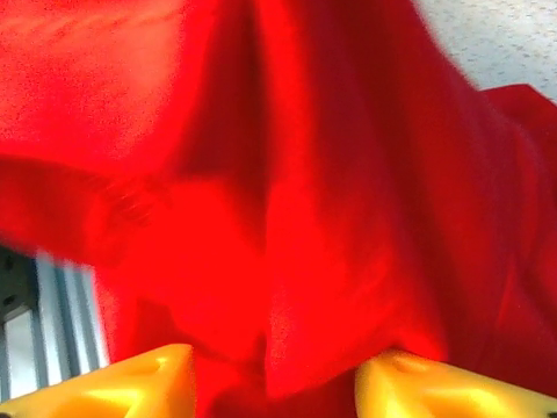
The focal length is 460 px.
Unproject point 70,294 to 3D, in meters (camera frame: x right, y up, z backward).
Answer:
(-0.163, -0.067, -0.352)

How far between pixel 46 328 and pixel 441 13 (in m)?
0.422

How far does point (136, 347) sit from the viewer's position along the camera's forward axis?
96 mm

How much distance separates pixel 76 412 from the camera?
0.232ft

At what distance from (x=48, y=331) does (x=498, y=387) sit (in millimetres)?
339

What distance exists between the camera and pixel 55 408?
2.62 inches

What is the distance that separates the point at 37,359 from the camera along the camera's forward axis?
32.4 cm

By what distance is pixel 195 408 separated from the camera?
9.6 centimetres

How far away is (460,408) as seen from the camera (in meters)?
0.073

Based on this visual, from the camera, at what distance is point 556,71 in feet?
1.138

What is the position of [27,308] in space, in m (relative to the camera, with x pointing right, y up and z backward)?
(-0.194, -0.077, -0.345)

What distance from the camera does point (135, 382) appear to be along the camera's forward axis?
0.073m

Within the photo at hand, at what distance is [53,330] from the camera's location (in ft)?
1.097

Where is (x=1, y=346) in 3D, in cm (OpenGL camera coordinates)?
(-20.7, -10.3, -33.5)
